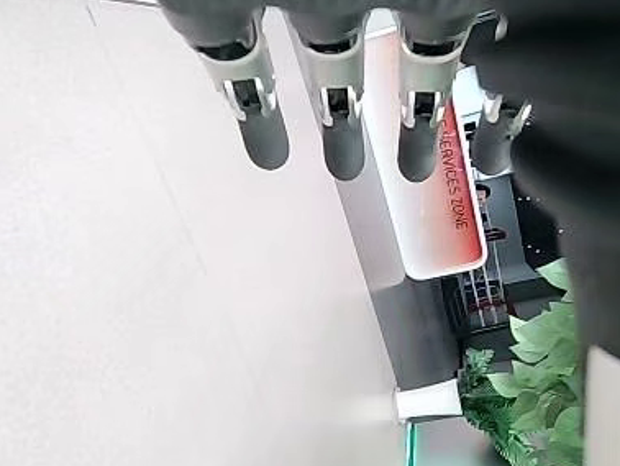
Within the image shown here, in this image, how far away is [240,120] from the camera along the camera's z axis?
17.8cm

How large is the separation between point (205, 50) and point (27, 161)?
0.633m

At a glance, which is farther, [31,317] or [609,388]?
[31,317]

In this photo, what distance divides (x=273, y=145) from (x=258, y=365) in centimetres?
91.0

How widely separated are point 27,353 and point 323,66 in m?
0.559

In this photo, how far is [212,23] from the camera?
115mm

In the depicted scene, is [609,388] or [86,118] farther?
[86,118]

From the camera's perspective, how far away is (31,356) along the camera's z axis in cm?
60.5

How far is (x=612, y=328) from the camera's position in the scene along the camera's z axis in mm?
65

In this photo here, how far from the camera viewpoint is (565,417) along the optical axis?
27.82 inches

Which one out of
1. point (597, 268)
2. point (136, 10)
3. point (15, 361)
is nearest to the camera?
point (597, 268)

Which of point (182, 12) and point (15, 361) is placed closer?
point (182, 12)

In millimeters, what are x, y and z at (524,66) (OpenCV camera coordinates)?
(26, -20, 64)

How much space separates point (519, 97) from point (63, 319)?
0.682m

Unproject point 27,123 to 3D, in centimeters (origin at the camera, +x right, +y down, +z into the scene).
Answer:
(-33.1, -12.3, 71.9)

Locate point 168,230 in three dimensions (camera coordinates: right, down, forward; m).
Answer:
(-0.227, 0.002, 0.914)

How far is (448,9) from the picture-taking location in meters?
0.080

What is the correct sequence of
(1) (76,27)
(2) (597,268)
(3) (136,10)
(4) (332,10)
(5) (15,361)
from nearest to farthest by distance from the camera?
(2) (597,268) → (4) (332,10) → (5) (15,361) → (1) (76,27) → (3) (136,10)

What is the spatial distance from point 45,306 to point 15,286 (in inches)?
1.54

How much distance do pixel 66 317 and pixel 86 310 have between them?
0.032 m

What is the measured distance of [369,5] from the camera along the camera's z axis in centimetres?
8.7

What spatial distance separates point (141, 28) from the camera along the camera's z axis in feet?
3.411

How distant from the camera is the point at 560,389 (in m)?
0.787
